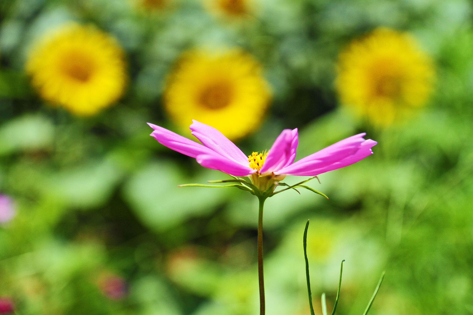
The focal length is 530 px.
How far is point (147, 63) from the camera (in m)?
0.647
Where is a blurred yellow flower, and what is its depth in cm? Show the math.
Position in the image: (217, 92)
Edges: (166, 86), (268, 98)
Size in pixels = √((268 - 166)² + (98 - 86)²) = 103 px
Actual size ≈ 11.4 cm
Distance = focal length × actual size / size in pixels = 530 × 11.4 / 103 = 58.7 cm
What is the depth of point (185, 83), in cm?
58.2
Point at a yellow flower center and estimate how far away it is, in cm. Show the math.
Position in the image: (216, 96)
Edges: (200, 103), (231, 88)
Size in pixels = √((231 - 200)² + (103 - 88)²) = 34 px
Actual size ≈ 3.8 cm
Distance = focal length × actual size / size in pixels = 530 × 3.8 / 34 = 59.2 cm
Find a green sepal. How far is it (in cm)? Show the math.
Position in the image: (235, 181)
Edges: (207, 180), (256, 186)
Size in pixels = √((256 - 207)² + (186 - 180)²) = 49 px
Actual size ≈ 1.8 cm
Distance = focal length × actual size / size in pixels = 530 × 1.8 / 49 = 19.5 cm
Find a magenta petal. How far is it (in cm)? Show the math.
Position in the image: (334, 165)
Edges: (279, 173), (376, 142)
Size in pixels = √((376 - 279)² + (173 - 142)²) = 102 px
Actual size ≈ 3.7 cm
Distance = focal length × actual size / size in pixels = 530 × 3.7 / 102 = 19.2 cm
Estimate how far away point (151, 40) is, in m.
0.648
